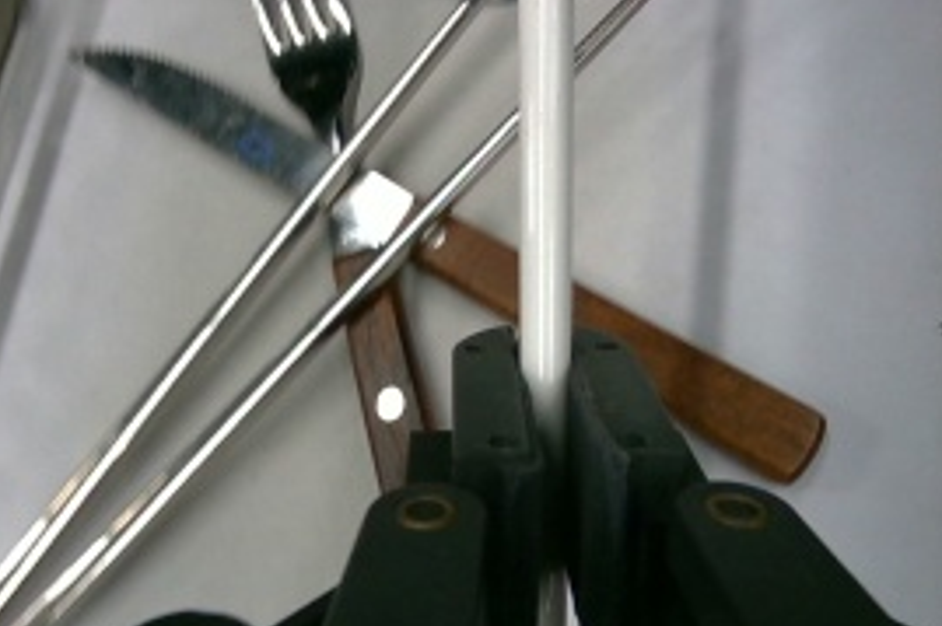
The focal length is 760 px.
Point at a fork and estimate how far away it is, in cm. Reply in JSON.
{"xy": [306, 22], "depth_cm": 19.7}
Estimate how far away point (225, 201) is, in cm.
19.2
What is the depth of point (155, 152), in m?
0.20
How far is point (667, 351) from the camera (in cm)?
15.2
